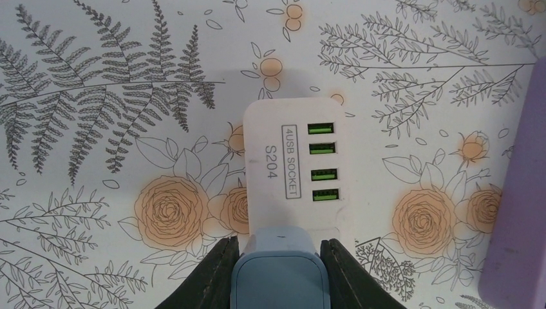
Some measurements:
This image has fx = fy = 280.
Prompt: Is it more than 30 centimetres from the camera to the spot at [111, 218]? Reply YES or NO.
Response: NO

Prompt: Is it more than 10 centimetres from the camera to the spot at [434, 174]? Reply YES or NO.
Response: YES

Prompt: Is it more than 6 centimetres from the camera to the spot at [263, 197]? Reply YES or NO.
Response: YES

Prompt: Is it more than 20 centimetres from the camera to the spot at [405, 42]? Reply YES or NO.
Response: NO

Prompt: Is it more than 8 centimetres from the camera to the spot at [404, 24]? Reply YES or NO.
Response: YES

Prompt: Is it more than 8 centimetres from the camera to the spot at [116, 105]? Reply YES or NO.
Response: YES

